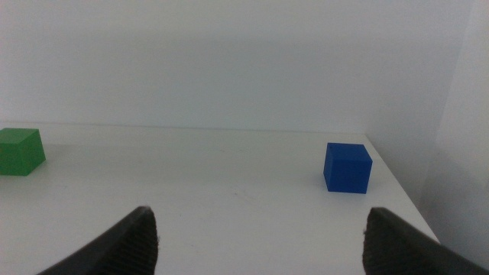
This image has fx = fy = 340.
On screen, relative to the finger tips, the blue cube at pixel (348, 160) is higher.
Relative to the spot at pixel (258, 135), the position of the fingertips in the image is lower.
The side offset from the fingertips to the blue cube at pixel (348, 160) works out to 0.133 m to the right.
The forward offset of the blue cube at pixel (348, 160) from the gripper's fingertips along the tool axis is 0.326 m.
